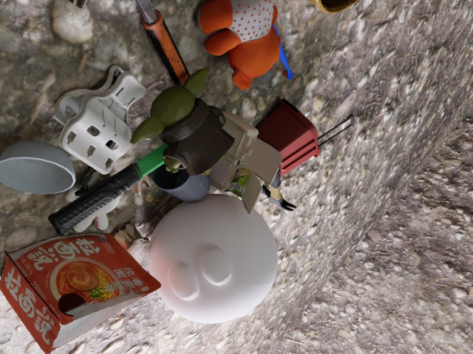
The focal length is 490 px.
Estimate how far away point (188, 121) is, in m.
0.73
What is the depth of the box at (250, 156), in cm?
93.2
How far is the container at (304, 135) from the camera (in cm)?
111.8
